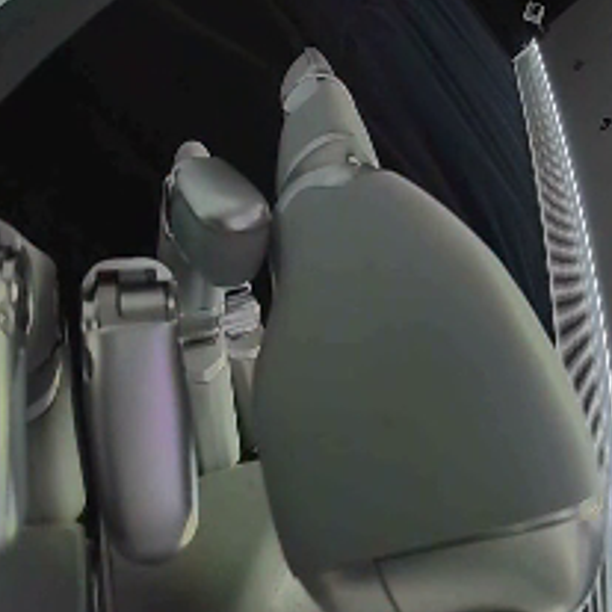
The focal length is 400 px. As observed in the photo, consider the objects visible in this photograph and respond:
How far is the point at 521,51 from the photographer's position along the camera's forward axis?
231.1cm

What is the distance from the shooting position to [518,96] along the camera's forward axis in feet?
7.33

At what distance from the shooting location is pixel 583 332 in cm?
132.7

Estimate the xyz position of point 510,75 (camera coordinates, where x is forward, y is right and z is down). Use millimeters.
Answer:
(2354, 1443, -1245)

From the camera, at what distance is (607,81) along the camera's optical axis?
162.8 cm

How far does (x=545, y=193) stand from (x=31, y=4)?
211.4 cm

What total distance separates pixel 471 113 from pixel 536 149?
661mm

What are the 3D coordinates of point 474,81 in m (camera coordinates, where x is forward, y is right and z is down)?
(1.775, 0.870, -0.893)

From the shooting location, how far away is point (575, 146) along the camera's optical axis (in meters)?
1.71

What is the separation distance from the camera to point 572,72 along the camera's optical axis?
74.72 inches

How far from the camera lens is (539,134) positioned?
1.96 m

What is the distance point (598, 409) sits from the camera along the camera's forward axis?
1.16m

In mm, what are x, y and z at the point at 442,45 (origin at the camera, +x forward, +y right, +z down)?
(1625, 649, -959)

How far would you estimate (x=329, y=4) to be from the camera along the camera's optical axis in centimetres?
107.8

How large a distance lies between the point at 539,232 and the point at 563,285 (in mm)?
339

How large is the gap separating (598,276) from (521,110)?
1.31 meters
